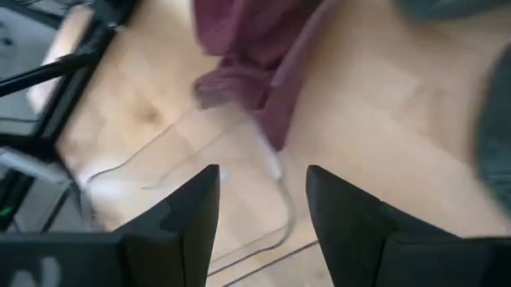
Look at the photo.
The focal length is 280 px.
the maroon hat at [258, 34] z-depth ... 268 mm.
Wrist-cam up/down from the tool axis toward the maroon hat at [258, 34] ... Up.
